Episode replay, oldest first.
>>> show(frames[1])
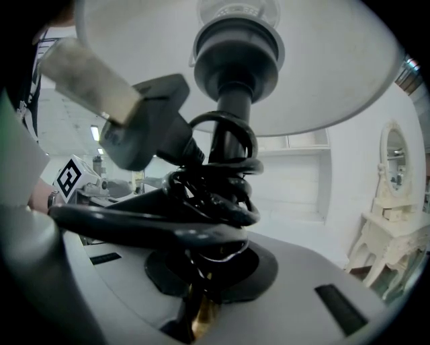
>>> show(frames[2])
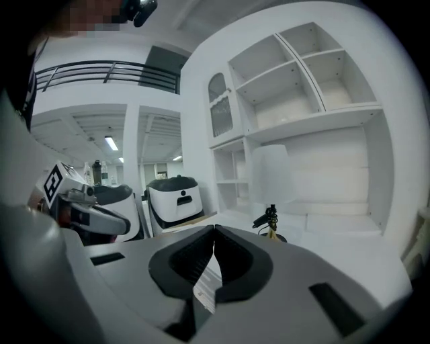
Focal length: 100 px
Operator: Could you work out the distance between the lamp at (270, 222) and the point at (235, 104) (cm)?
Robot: roughly 61.6 centimetres
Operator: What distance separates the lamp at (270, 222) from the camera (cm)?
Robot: roughly 31.7 centimetres
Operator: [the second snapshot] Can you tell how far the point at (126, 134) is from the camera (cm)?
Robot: roughly 117.4 centimetres
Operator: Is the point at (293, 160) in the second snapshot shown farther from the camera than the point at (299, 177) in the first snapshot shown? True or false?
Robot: false
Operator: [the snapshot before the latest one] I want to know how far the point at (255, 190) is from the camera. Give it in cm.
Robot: roughly 93.2 centimetres
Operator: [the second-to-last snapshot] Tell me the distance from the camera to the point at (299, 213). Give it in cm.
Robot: roughly 64.2 centimetres
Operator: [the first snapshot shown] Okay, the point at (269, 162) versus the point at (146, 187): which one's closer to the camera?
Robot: the point at (269, 162)
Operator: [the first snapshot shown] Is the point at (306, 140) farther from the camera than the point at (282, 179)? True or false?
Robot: false
